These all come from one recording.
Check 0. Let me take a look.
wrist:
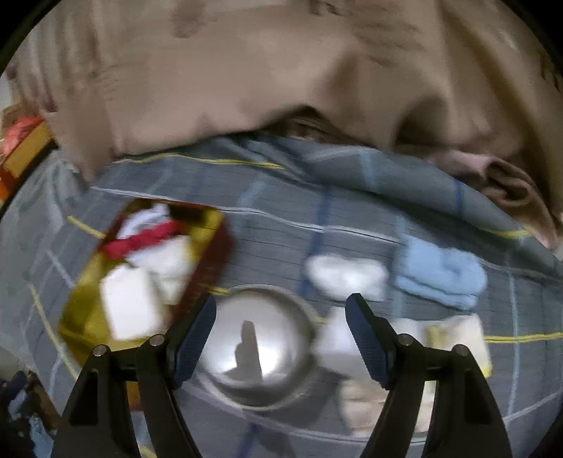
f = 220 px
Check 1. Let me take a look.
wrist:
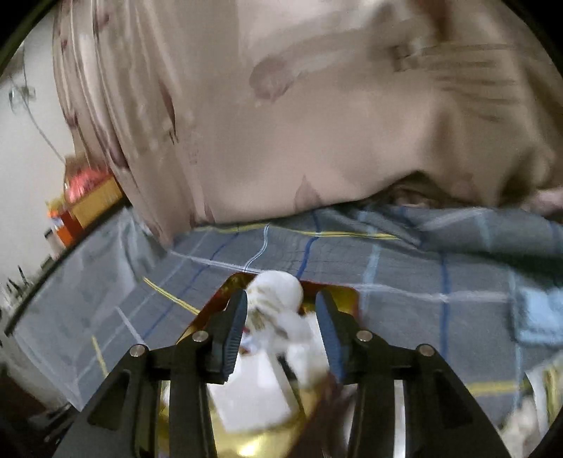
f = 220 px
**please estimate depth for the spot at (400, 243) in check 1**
271 millimetres

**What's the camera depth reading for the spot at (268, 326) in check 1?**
165 millimetres

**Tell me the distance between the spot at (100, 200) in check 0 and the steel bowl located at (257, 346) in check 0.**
493 millimetres

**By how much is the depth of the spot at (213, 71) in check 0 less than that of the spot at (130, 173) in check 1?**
279 millimetres

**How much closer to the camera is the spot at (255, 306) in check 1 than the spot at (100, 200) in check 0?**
213 millimetres

